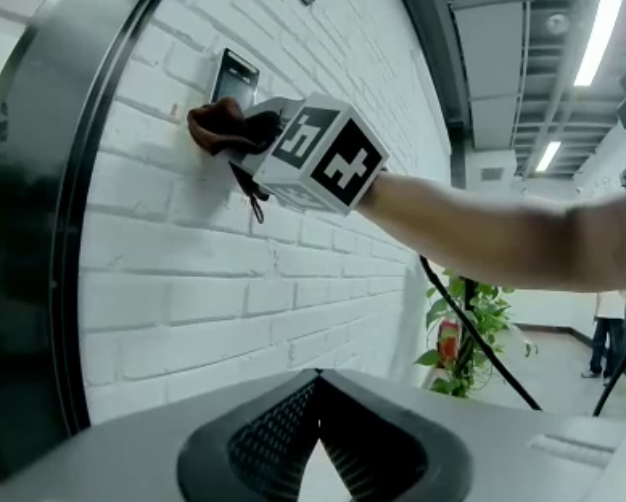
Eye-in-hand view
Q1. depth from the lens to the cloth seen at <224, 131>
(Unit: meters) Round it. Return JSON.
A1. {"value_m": 0.25}

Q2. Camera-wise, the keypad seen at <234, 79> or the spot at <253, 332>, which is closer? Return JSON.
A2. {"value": "keypad seen at <234, 79>"}

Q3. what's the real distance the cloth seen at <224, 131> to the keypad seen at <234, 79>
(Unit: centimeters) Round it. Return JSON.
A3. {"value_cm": 13}

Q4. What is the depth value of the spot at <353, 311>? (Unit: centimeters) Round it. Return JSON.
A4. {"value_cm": 70}

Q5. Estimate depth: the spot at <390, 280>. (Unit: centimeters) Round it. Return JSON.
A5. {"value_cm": 98}

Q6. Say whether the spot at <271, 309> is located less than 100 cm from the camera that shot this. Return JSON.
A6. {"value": true}

